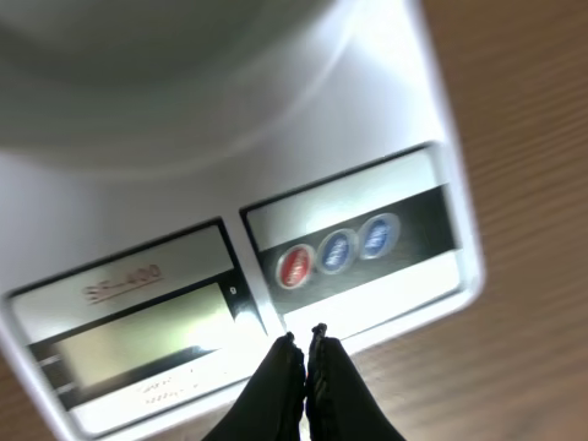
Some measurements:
Operator: What's the depth of the spot at pixel (x=191, y=270) in this frame (cm)? Answer in JSON.
Robot: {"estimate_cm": 12.5}
Operator: how far is the spot at pixel (x=573, y=97) from the spot at pixel (x=496, y=336) in real life
I need it in cm. Answer in JSON.
Robot: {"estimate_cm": 10.3}
Operator: How much more distant than the spot at pixel (x=147, y=255) is the spot at pixel (x=496, y=336) (cm)? Answer in JSON.
Robot: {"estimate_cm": 3.9}
Operator: Estimate how far the spot at pixel (x=518, y=132) lies from the spot at pixel (x=191, y=270) in the physical scene. I need it in cm. Answer in JSON.
Robot: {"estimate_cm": 13.5}
Operator: How far back from the lens is the spot at pixel (x=573, y=97) (cm)? Answer in JSON.
Robot: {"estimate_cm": 15.7}
Operator: I'd like the distance from the camera to the spot at pixel (x=507, y=396). I need it in cm. Answer in JSON.
Robot: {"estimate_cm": 16.4}
Operator: For the log: distance between the spot at pixel (x=584, y=158) and the spot at pixel (x=507, y=396) (cm)? Answer in JSON.
Robot: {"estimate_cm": 10.5}
Operator: Along the viewing direction, how far away is the spot at pixel (x=584, y=158) (cm)? Answer in JSON.
Robot: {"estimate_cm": 16.0}
